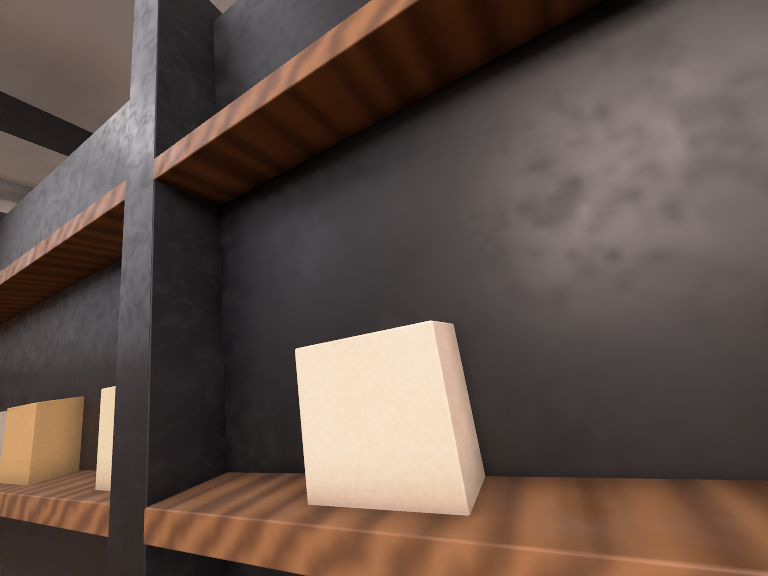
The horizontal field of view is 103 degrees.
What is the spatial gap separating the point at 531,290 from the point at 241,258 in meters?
0.411

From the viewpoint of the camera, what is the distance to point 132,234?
440 millimetres

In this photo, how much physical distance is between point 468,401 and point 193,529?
297 millimetres

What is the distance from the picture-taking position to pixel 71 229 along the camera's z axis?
544mm

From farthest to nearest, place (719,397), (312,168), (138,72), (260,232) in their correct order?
(138,72) → (260,232) → (312,168) → (719,397)

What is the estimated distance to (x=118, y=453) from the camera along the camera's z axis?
377 mm

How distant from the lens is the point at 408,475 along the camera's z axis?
0.241 metres

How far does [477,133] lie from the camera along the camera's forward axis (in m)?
0.329

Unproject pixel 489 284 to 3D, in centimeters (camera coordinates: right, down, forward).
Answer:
(10.4, -0.3, 30.1)

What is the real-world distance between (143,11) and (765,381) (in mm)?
938

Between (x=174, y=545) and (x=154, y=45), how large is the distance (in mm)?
701

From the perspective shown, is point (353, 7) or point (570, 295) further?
point (353, 7)

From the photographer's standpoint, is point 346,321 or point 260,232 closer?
point 346,321

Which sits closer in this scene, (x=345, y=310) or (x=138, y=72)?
(x=345, y=310)

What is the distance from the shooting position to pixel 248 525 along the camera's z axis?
0.269 metres

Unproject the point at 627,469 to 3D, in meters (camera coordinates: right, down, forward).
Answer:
(0.188, 0.140, 0.235)

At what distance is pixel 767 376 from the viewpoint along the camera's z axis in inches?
8.24

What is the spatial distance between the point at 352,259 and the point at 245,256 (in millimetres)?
199

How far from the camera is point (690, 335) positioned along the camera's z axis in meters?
0.230

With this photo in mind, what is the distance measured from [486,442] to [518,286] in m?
0.149

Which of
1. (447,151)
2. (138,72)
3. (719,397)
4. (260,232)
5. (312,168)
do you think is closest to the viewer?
(719,397)

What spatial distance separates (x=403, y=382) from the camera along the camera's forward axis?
10.00 inches

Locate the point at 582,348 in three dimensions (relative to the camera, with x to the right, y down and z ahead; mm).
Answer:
(169, 52, 259)
